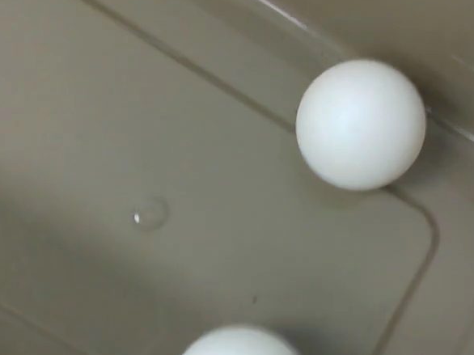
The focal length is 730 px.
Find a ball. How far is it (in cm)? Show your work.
Location: (363, 111)
Edge pixels: (361, 60), (361, 190)
Apparent size = 190 - 60 = 130 px
Real size ≈ 3.9 cm
Distance from the camera = focal length × real size / apparent size = 730 × 3.9 / 130 = 21.9 cm
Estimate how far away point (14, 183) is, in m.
0.229
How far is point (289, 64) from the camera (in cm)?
25.1
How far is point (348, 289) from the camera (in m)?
0.244
